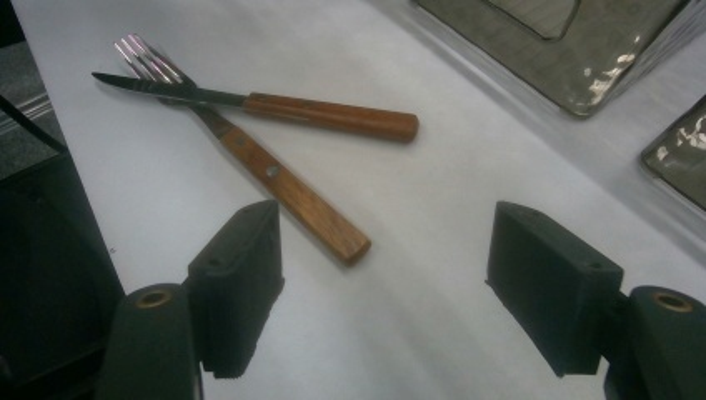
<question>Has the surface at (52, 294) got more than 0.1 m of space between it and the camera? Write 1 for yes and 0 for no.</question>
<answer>1</answer>
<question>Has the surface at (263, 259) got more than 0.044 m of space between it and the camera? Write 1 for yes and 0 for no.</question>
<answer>1</answer>
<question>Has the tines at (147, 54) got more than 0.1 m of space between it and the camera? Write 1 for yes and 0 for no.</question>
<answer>1</answer>
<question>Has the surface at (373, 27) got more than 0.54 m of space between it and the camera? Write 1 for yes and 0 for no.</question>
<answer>0</answer>
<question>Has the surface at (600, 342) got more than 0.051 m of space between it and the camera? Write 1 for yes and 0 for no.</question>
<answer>1</answer>
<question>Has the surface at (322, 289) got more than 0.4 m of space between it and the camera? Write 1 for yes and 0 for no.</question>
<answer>0</answer>
